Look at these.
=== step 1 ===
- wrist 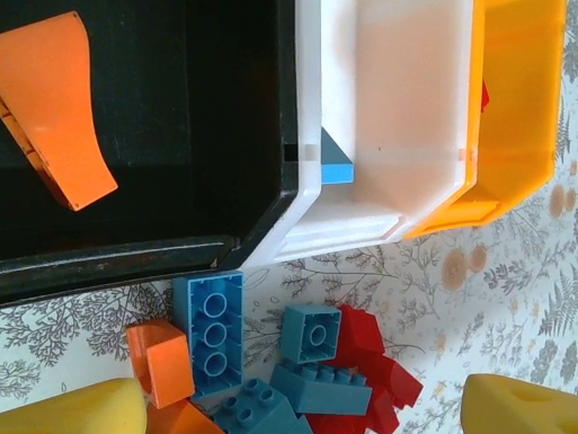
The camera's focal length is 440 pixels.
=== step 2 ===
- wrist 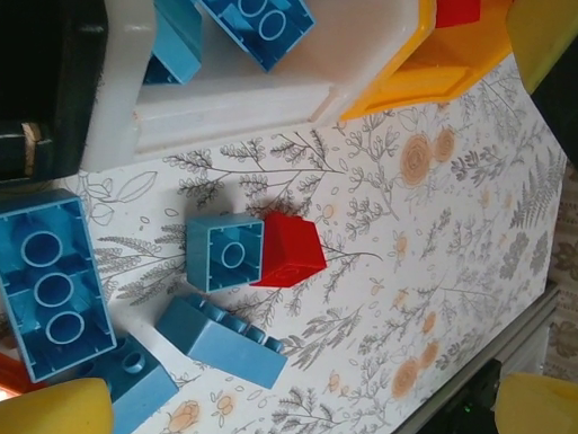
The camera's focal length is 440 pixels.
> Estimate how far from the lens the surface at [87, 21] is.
The depth is 10 cm.
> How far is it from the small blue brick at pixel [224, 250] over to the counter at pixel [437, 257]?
My estimate is 24 cm.
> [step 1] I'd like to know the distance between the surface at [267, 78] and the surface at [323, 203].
13 cm or so.
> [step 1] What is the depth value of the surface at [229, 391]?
I'd say 26 cm.
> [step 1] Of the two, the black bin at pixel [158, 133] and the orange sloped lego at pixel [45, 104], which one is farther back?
My answer is the black bin.
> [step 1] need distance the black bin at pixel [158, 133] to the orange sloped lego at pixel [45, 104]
roughly 6 cm
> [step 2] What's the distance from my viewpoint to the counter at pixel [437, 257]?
Roughly 39 cm.
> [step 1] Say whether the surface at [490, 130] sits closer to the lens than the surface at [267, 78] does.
nope
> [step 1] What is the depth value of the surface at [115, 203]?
That's 21 cm.
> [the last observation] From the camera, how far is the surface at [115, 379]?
Somewhere near 18 cm.
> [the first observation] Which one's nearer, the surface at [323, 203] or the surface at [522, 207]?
That's the surface at [323, 203].
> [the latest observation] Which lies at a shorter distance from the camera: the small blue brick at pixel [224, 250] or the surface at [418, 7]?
the surface at [418, 7]
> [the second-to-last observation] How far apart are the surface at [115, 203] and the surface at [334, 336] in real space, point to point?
Approximately 15 cm.
